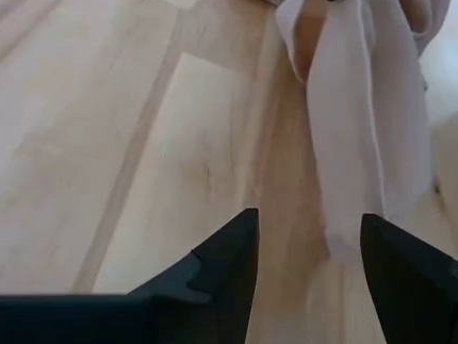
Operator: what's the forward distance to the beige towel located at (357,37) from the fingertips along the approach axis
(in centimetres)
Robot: Approx. 2.8 cm.
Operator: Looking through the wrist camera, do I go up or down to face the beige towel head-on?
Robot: Up.
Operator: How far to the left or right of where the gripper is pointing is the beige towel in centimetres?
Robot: 1.6 cm right.
